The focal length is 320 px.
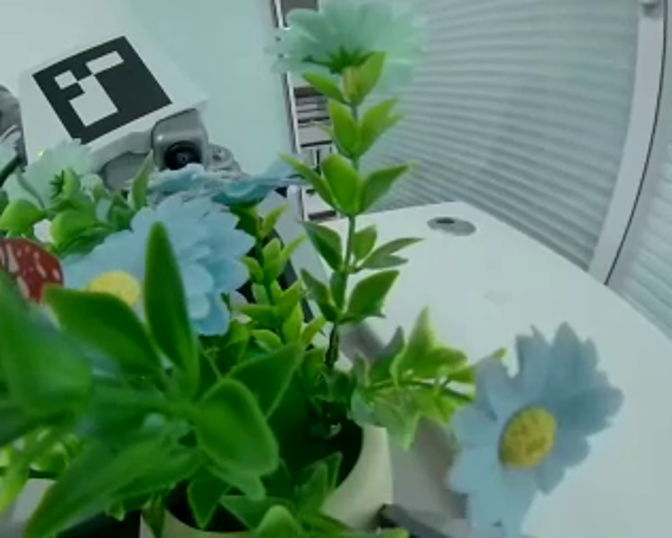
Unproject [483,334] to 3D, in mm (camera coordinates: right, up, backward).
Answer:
(126, -51, -267)

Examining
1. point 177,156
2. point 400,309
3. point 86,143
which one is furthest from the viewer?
point 400,309

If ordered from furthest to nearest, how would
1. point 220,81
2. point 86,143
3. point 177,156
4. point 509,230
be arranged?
point 220,81
point 509,230
point 177,156
point 86,143

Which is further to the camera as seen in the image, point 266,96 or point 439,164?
point 266,96

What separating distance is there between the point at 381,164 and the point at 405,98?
0.234m

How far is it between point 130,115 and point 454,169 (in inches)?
27.94

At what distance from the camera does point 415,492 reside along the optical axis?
142mm

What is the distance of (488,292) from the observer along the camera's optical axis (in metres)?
0.329

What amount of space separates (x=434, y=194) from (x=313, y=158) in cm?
172.3

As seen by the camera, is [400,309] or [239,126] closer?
[400,309]

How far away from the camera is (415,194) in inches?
35.35

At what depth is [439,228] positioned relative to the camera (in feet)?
1.563

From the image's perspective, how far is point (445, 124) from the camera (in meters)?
0.719

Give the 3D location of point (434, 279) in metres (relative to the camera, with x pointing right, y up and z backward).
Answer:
(0.106, -0.009, -0.352)

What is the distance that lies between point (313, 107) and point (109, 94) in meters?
2.286

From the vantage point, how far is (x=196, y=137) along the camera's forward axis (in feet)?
0.461

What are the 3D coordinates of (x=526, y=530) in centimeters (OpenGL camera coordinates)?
(10.5, -12.1, -12.2)

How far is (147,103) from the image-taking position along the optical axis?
132 mm

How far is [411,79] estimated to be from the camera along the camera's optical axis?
30.95 inches

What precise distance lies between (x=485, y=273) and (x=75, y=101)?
0.382m

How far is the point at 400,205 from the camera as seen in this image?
98.0 cm

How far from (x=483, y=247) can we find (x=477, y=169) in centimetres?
31.0

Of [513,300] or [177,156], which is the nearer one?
[177,156]
